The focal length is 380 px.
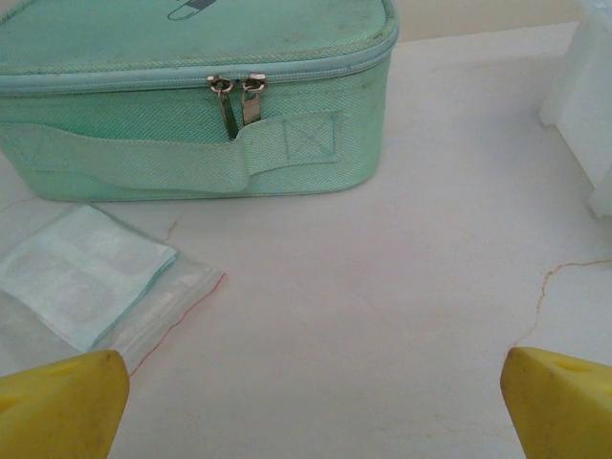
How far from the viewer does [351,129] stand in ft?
0.678

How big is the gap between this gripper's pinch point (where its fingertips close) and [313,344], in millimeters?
81

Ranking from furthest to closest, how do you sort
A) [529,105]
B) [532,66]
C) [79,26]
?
[532,66], [529,105], [79,26]

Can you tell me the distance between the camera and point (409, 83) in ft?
1.076

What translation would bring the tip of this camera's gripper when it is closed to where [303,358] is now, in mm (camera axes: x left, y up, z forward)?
(3, -23, 75)

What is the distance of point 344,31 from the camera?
7.49 inches

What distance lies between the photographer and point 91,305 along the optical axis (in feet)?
0.621

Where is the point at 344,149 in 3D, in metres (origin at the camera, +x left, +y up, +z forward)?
(-0.022, 0.045, 0.215)

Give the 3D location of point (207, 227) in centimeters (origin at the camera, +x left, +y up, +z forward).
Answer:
(6.0, 0.1, 22.8)

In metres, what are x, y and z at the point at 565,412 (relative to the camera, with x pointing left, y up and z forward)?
(-0.050, -0.035, 0.071)

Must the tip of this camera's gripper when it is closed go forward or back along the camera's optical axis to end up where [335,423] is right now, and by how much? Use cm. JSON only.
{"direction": "forward", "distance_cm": 5.6}

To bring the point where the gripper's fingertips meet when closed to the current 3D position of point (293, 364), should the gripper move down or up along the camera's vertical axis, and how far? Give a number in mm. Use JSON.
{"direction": "down", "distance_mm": 25}

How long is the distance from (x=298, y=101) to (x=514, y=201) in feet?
0.464

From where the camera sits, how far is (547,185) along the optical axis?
9.06 inches

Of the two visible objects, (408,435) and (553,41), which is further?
(553,41)

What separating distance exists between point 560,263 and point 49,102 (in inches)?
10.97

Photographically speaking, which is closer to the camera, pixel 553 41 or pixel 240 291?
pixel 240 291

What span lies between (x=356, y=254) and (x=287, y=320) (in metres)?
0.053

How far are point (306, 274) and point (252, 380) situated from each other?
6.0 cm

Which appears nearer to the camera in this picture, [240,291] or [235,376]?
[235,376]

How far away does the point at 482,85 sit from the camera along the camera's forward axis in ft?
1.034

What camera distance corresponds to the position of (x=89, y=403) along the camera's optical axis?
81 millimetres

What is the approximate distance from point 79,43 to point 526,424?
26.7 centimetres

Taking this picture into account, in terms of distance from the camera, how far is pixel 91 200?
0.800ft

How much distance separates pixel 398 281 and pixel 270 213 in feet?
0.286

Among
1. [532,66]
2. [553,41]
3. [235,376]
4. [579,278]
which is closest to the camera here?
[235,376]

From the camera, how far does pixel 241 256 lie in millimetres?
210
